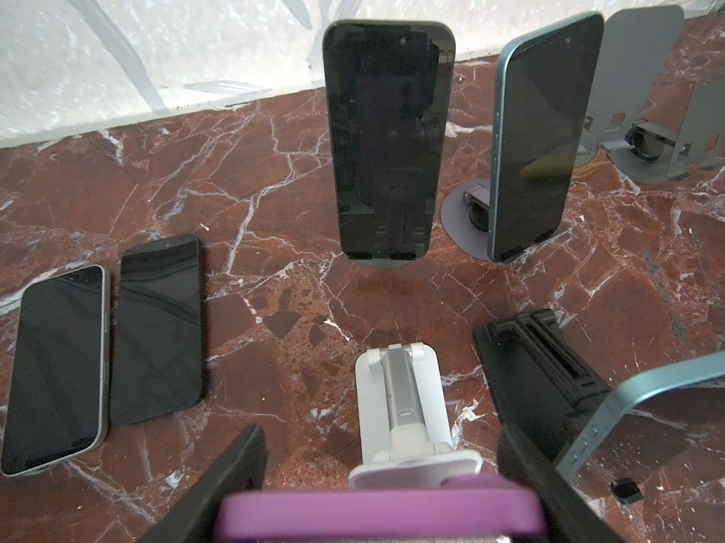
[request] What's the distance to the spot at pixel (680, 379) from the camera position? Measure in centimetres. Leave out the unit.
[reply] 9.6
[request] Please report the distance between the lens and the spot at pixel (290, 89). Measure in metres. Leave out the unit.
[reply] 0.400
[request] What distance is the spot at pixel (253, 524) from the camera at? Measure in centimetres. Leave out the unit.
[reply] 6.2
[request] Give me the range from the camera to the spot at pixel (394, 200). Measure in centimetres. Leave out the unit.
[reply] 21.6
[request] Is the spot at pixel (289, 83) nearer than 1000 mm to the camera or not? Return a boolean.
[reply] True
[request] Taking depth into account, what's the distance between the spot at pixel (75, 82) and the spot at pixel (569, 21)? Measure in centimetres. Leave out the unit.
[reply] 49.5
